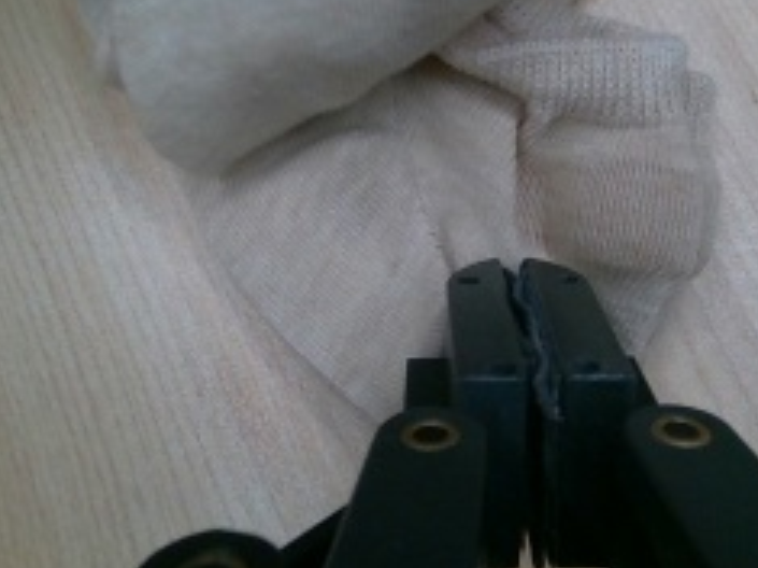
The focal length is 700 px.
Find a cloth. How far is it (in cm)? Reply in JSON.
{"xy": [514, 150], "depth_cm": 10.9}
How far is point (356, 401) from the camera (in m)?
0.112
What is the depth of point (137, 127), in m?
0.125
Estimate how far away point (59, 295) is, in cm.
11.9
